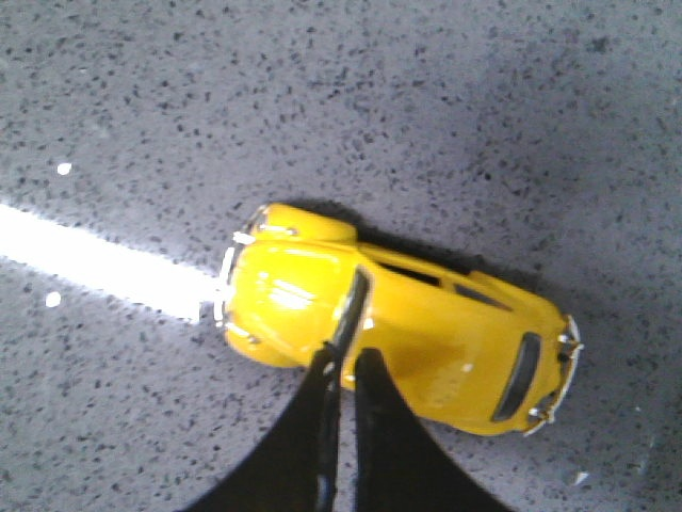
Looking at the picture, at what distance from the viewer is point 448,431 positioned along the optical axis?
178 mm

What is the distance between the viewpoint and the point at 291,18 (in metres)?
0.168

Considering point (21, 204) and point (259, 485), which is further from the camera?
point (21, 204)

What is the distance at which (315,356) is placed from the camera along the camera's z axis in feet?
0.360

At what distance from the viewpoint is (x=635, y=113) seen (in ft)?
0.563

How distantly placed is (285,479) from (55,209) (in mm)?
140

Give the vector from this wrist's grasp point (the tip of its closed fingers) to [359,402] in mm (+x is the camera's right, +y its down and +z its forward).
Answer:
(2, -5, -28)

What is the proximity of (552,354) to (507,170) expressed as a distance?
0.198 ft

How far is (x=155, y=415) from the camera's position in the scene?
0.176m

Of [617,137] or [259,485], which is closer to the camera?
[259,485]

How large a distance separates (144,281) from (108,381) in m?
0.036

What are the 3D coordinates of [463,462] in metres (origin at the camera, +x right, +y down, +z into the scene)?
(0.040, 0.074, 0.178)

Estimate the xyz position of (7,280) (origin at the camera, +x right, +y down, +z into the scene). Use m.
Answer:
(-0.110, 0.011, 0.172)

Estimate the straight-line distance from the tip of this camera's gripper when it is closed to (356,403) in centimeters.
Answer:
2.9

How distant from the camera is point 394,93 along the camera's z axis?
6.70 inches

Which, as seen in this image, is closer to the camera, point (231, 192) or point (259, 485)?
point (259, 485)

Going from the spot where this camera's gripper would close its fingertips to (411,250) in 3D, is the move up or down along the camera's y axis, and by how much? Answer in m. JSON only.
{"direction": "up", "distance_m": 0.030}

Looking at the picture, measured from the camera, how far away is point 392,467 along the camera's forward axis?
70mm

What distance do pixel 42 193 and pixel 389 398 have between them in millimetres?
140

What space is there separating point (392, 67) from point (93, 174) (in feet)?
0.338

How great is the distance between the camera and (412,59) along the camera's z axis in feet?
0.556

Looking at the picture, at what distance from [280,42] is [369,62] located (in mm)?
29

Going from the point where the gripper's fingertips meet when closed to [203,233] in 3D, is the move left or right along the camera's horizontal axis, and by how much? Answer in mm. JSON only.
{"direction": "left", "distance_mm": 48}

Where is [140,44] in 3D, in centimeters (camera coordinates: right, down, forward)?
(-6.6, -6.4, 16.8)

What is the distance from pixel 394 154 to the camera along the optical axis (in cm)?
17.1
